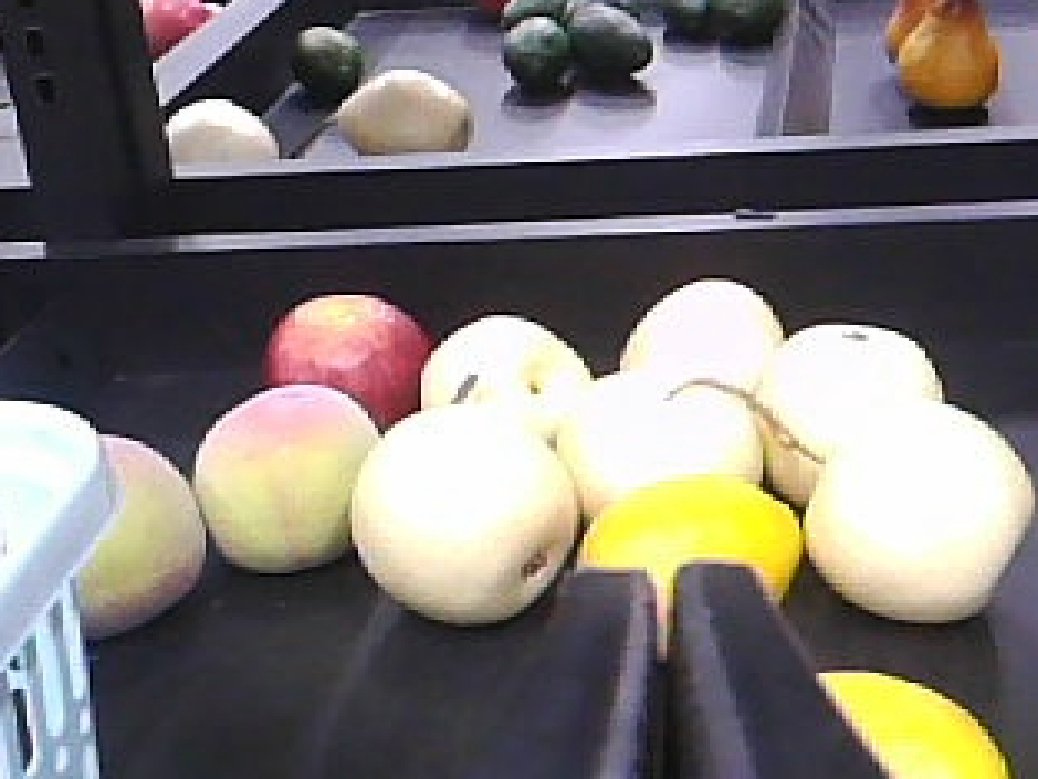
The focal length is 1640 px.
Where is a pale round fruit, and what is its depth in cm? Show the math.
Location: (916, 512)
Endpoints: (871, 608), (967, 415)
Span in the image = √((967 - 871)² + (608 - 415)²) = 216 px
Real span ≈ 7.9 cm
Depth = focal length · real span / span in the image = 1640 · 7.9 / 216 = 60.0 cm
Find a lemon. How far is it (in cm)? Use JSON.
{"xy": [940, 757], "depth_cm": 45.4}
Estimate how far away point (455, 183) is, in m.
0.929
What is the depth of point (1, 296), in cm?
84.7
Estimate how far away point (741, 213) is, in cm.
84.0
